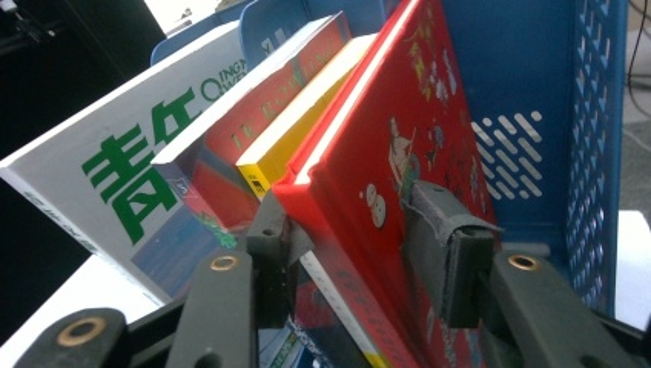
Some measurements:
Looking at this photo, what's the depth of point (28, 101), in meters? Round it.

1.15

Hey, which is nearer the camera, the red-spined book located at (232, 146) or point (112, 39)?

red-spined book located at (232, 146)

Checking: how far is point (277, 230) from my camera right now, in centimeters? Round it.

8

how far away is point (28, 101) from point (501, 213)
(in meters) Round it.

1.50

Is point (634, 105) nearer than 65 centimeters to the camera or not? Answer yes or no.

no

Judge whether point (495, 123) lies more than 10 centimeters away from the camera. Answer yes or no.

yes

